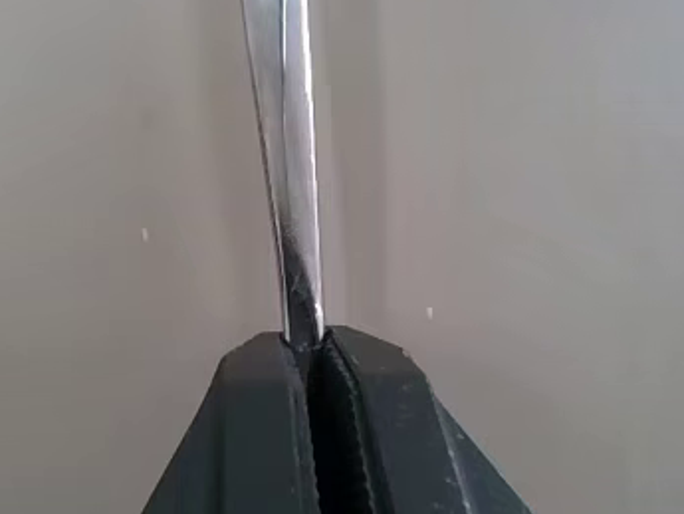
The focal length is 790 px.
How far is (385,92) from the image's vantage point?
117mm

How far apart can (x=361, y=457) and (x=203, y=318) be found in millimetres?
42

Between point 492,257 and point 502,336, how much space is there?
0.011 metres

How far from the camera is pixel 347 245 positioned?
11.1cm

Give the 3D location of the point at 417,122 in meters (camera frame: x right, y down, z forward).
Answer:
(0.011, -0.019, 0.117)

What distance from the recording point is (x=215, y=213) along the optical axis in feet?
0.358

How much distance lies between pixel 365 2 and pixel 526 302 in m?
0.050

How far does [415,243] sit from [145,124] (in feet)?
0.137

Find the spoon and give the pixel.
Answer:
(276, 90)

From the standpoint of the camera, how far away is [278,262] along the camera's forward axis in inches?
4.24

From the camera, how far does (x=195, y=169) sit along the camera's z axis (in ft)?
0.362

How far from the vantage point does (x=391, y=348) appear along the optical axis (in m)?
0.087

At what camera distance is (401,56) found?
119mm

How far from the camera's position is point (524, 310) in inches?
4.39

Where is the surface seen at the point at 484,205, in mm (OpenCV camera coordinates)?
(20, -7, 116)

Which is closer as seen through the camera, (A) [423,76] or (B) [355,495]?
(B) [355,495]

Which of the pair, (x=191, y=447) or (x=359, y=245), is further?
(x=359, y=245)
